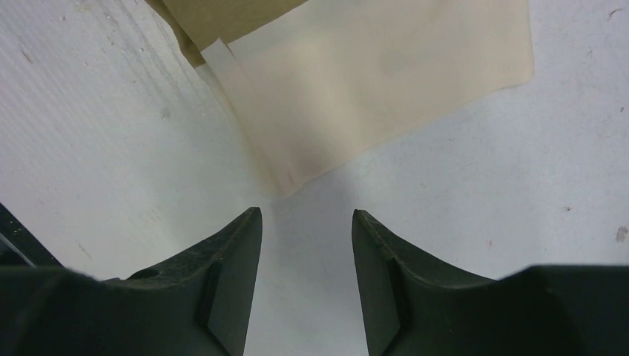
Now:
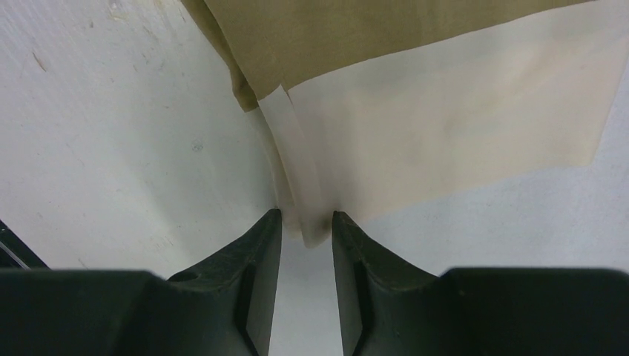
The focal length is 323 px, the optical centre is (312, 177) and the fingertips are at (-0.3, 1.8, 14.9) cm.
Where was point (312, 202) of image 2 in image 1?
[276, 155]
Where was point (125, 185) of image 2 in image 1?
[110, 162]
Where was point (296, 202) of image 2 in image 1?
[260, 155]
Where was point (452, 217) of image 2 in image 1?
[419, 158]
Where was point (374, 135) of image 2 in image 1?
[318, 79]
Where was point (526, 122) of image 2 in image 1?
[456, 47]
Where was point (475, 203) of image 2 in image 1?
[436, 139]
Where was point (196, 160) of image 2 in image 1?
[166, 128]
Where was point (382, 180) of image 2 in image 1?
[338, 125]
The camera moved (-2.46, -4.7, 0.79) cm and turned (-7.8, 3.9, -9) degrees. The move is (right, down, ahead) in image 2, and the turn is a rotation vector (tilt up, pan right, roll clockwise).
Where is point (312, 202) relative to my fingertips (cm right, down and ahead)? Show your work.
Match in image 1: (276, 155)
Lens distortion: small
With the camera's turn undone = (276, 155) rotated by (7.8, -3.9, 9) degrees = (260, 103)
Parallax in y = 103 - 202 = -99 px
Pixels from centre = 103 - 177 = -74 px
Depth = (focal length · move down - pixels from centre · move ahead) / parallax = (323 · (-4.7) - (-74) · 0.79) / (-99) = (-1518.1 - (-58.46)) / (-99) = -1459.64 / (-99) = 14.7 cm
Right of the camera = (x - centre x) · depth / focal length = (312 - 312) · 14.7 / 323 = 0.0 cm
Down from the camera = (y - centre y) · depth / focal length = (202 - 177) · 14.7 / 323 = 1.1 cm
From the fingertips = (right, down, depth) - fingertips = (0.0, 1.1, 14.7) - (-0.3, 1.8, 14.9) = (0.3, -0.7, -0.2) cm
Between the fingers? yes
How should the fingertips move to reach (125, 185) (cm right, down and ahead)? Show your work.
Match in image 1: (110, 162)
Lens distortion: small
With the camera's turn undone = (110, 162) rotated by (7.8, -3.9, 9) degrees = (82, 80)
Parallax in y = 80 - 185 = -105 px
Pixels from centre = 80 - 177 = -97 px
Depth = (focal length · move down - pixels from centre · move ahead) / parallax = (323 · (-4.7) - (-97) · 0.79) / (-105) = (-1518.1 - (-76.63)) / (-105) = -1441.47 / (-105) = 13.7 cm
Right of the camera = (x - centre x) · depth / focal length = (125 - 312) · 13.7 / 323 = -7.9 cm
Down from the camera = (y - centre y) · depth / focal length = (185 - 177) · 13.7 / 323 = 0.3 cm
From the fingertips = (right, down, depth) - fingertips = (-7.9, 0.3, 13.7) - (-0.3, 1.8, 14.9) = (-7.6, -1.5, -1.2) cm
Between the fingers? no
